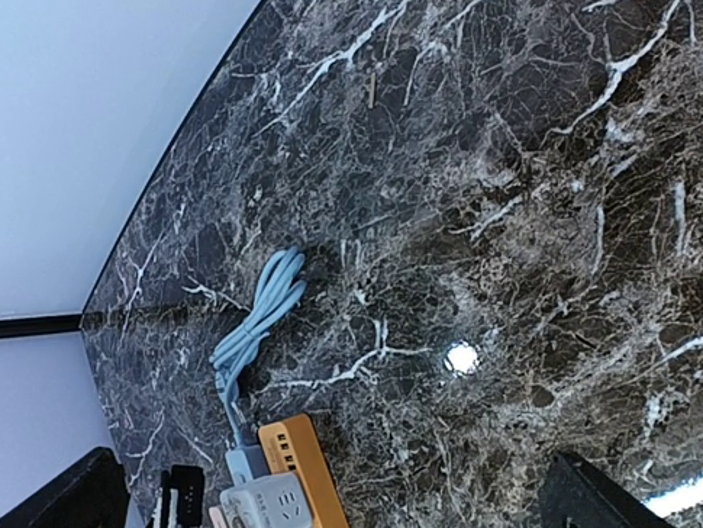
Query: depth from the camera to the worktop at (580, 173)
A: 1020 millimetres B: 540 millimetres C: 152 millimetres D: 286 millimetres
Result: D: 286 millimetres
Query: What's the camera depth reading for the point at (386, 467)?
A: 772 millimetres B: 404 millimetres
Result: B: 404 millimetres
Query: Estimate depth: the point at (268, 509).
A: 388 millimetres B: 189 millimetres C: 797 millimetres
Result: A: 388 millimetres
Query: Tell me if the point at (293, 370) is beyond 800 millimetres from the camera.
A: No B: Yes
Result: A: No
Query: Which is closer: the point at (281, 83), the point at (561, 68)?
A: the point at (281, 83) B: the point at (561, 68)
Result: B: the point at (561, 68)
